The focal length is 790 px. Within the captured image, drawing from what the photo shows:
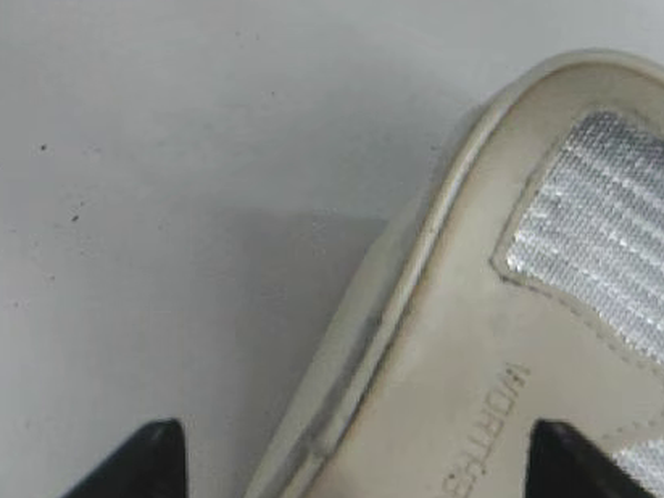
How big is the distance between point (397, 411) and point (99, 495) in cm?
8.9

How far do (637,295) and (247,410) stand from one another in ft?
0.55

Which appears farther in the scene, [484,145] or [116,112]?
[116,112]

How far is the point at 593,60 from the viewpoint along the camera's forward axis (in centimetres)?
17.1

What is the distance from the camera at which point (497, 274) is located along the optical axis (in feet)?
0.58

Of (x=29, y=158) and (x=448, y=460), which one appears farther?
(x=29, y=158)

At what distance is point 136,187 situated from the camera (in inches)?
12.31

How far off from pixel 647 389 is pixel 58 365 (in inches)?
8.38

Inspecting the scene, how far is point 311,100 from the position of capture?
1.069ft

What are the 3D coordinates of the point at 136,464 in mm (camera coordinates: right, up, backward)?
(-25, -27, -100)

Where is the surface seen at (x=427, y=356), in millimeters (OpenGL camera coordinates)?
(21, -24, -174)

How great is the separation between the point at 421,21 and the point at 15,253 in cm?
18.8

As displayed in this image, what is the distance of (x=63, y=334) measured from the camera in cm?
30.1

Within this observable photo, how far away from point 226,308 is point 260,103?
0.278 ft

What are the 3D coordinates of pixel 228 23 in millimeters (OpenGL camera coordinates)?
(-43, 92, -328)

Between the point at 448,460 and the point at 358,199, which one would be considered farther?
the point at 358,199

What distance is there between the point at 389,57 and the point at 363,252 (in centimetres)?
8.3

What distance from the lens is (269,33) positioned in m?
0.33

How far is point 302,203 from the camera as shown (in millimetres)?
318

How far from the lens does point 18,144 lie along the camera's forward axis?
310 millimetres

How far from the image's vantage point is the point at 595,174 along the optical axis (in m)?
0.18
